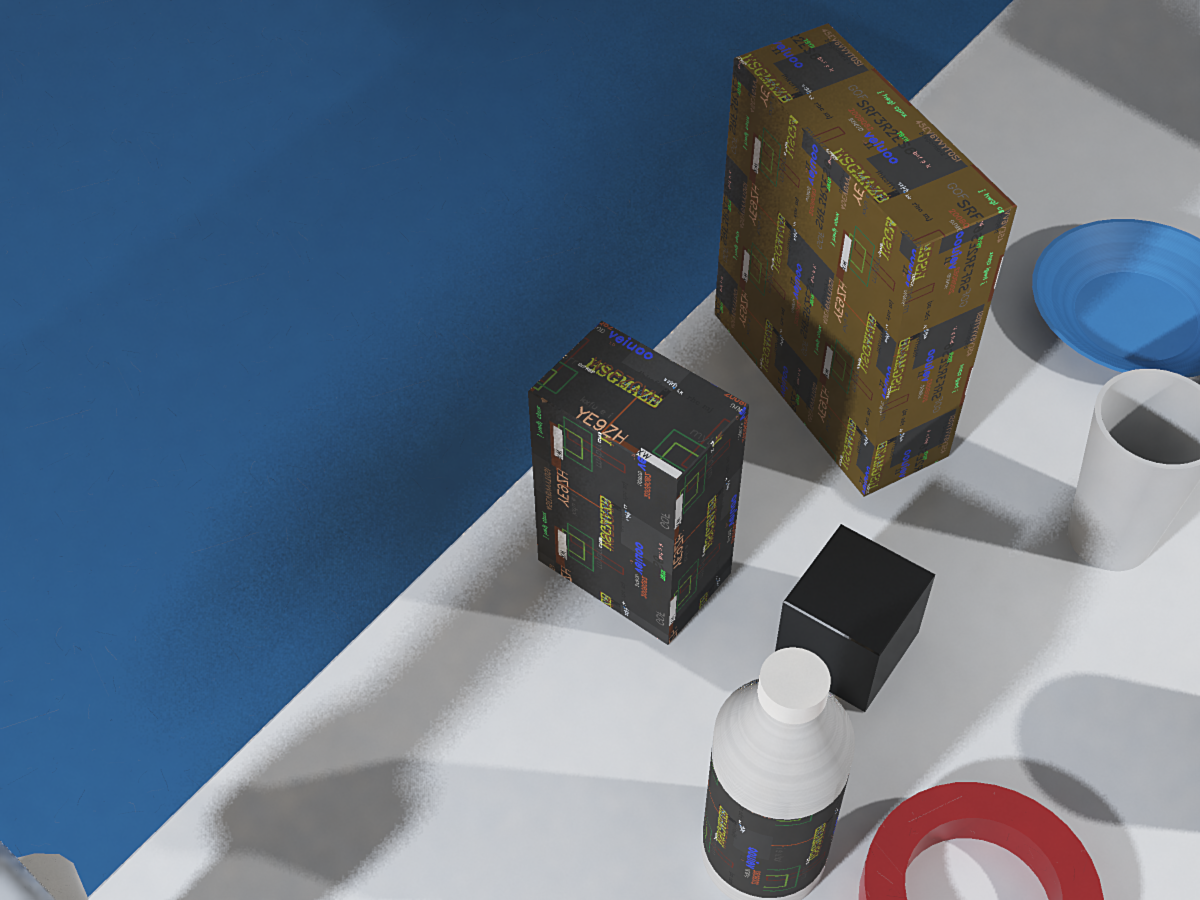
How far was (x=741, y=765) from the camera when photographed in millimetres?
706

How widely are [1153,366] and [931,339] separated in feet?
0.73

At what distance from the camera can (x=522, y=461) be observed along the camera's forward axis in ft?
5.97

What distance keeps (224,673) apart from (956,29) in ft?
4.55

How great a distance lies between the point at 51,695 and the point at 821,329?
1046mm

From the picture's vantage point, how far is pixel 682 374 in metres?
0.81

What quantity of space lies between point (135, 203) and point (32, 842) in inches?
34.93

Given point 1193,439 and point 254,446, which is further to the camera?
point 254,446

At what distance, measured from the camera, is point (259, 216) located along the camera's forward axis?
6.786 feet

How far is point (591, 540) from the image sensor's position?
869 mm

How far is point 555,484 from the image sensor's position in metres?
0.85

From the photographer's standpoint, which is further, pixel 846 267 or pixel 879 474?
pixel 879 474

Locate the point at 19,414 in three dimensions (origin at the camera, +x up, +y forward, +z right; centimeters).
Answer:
(4.1, 186.7, -67.6)

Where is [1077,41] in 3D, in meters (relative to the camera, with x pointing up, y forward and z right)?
(0.311, 1.219, 0.363)

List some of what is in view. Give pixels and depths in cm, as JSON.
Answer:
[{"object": "box", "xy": [636, 478], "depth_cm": 79.5}]

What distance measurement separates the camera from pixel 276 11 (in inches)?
91.77

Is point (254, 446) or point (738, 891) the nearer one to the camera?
point (738, 891)

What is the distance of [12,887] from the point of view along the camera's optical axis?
1.983ft
